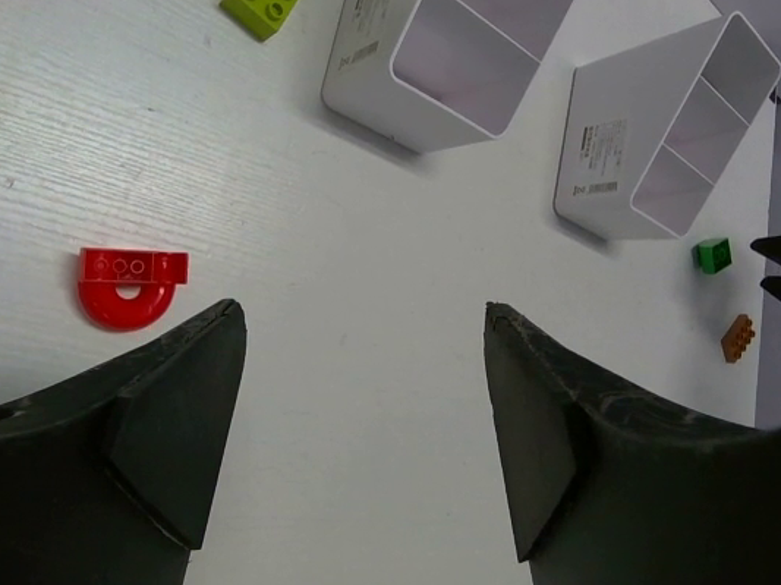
[request] If you stuck a marker halfway between the small green plastic brick at <263, 2> and the label at <604, 141>, which side of the marker would the small green plastic brick at <263, 2> be on, right or left?
[reply] Left
[request] Of the label at <604, 141> and the small green plastic brick at <263, 2>, is the small green plastic brick at <263, 2> the one that isn't nearer the camera?
[reply] No
[request] If depth keying removed only the more distant of the small green plastic brick at <263, 2> and the label at <604, 141>, would the label at <604, 141> stay in the picture?
[reply] No
[request] With pixel rows counted downward from the top edge, which has the larger row number, the small green plastic brick at <263, 2> or the label at <604, 141>?
[reply] The label
[request] If the camera swivels sideways, in which direction, right or left, is the small green plastic brick at <263, 2> lost before it is ever centred?
[reply] Right
[request] If the label at <604, 141> slid straight away from the gripper, which way would it move across this image, right or left?
[reply] Right
